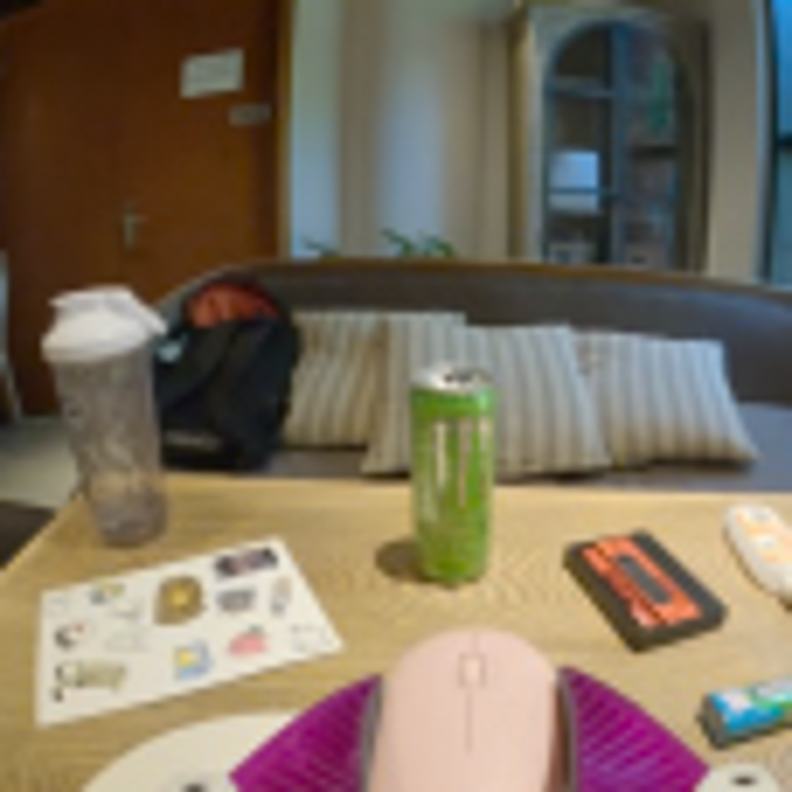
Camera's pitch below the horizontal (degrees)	19 degrees
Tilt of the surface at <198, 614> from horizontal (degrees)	1 degree
